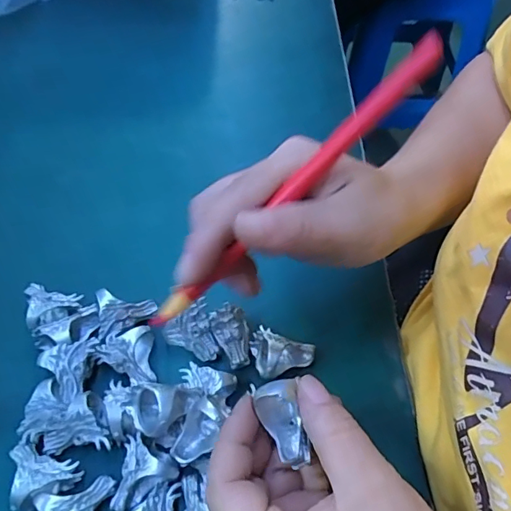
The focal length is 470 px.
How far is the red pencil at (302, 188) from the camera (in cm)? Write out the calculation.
Edge pixels: (441, 40), (163, 325)
Actual size parallel to the image plane ≈ 17.0 cm
Size in pixels = √((441 − 163)² + (325 − 40)²) = 398 px
Distance from the camera = focal length × actual size ÷ size in pixels = 470 × 17.0 ÷ 398 = 20.1 cm
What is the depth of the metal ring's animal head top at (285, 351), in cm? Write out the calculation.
Edge pixels: (250, 351), (315, 351)
Actual size parallel to the image plane ≈ 4.1 cm
Size in pixels = 315 − 250 = 65 px
Distance from the camera = focal length × actual size ÷ size in pixels = 470 × 4.1 ÷ 65 = 29.6 cm
